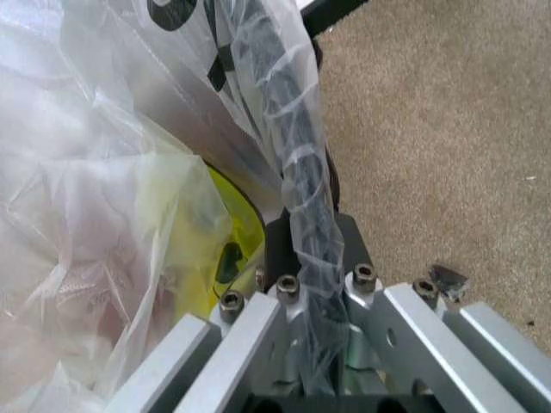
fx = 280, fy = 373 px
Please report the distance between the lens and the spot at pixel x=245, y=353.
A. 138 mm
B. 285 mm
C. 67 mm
C

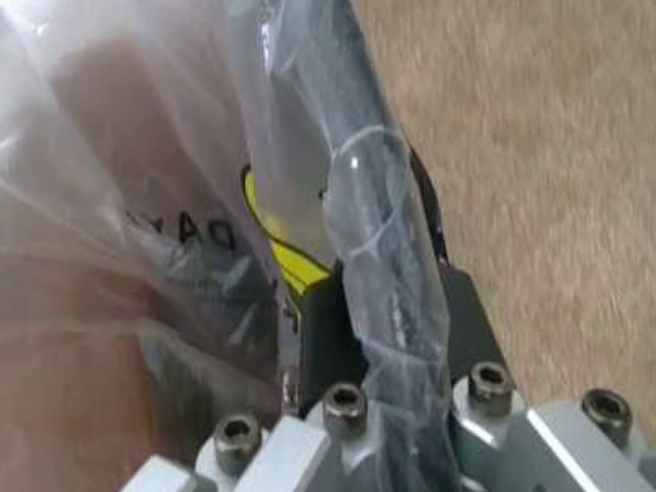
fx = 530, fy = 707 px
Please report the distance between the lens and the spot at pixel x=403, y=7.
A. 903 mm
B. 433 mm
B

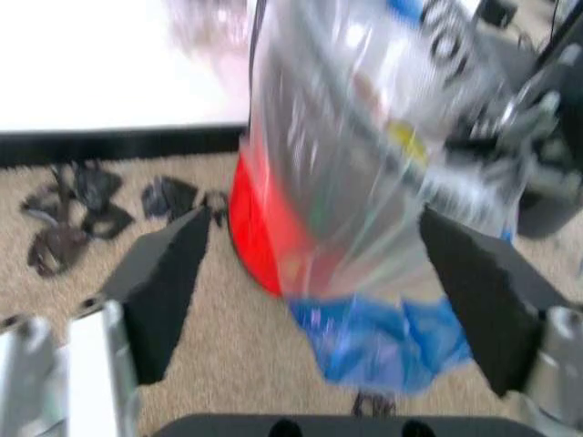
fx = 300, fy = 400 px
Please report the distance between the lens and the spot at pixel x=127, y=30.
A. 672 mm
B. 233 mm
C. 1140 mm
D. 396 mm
D

